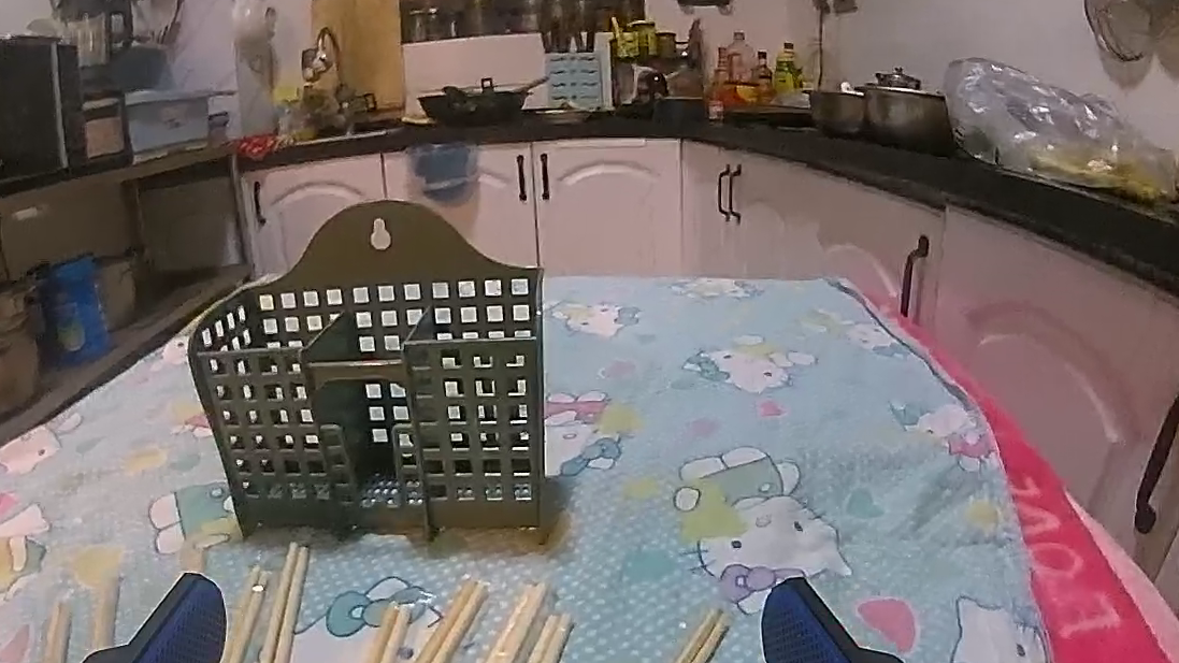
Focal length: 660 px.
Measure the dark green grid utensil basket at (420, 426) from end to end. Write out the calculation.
Actual size ~ 17.5 cm
Opposite edges: (361, 205), (370, 529)
Size in the image = sqrt((370 - 361)**2 + (529 - 205)**2) = 324 px
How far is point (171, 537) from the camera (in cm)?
34.4
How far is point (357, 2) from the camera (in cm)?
197.3
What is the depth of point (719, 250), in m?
1.44
